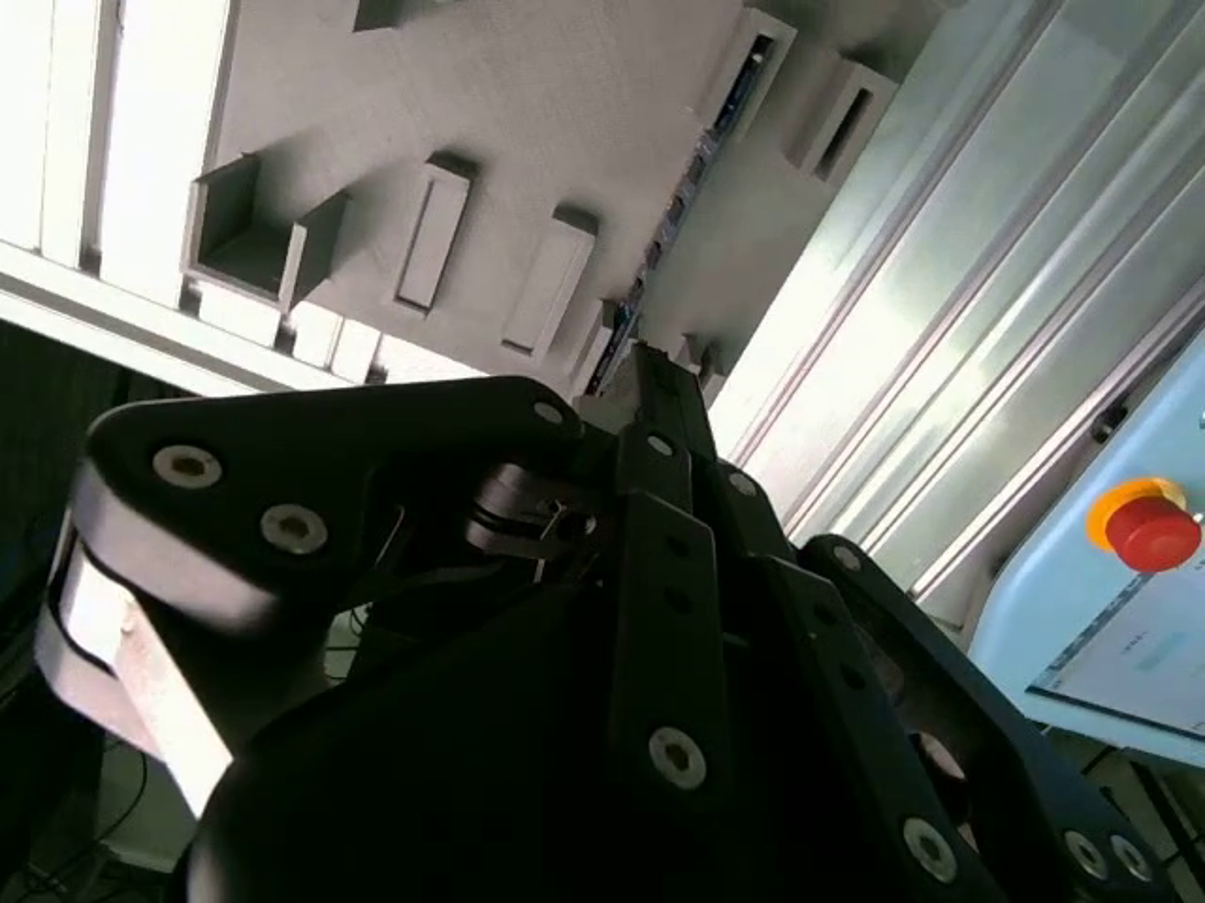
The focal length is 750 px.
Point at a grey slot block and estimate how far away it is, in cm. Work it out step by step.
Position in the image: (567, 245)
Edges: (521, 353), (580, 214)
Size in the image = √((580 − 521)² + (353 − 214)²) = 151 px
Physical size ≈ 5.7 cm
Depth = focal length × physical size / size in the image = 750 × 5.7 / 151 = 28.3 cm
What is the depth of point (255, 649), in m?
0.072
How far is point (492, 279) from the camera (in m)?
0.286
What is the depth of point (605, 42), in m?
0.241
